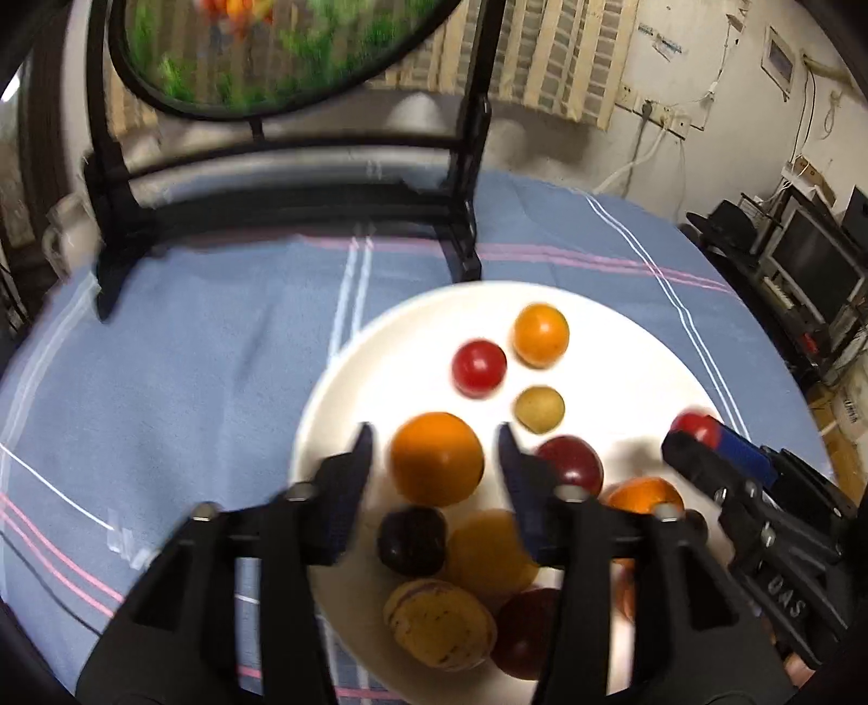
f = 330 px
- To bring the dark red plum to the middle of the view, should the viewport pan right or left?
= right
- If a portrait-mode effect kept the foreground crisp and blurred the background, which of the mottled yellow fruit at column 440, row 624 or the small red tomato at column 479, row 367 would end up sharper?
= the mottled yellow fruit
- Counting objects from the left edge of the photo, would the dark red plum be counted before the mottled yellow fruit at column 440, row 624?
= no
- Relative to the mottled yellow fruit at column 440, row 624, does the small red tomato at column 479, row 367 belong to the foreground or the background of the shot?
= the background
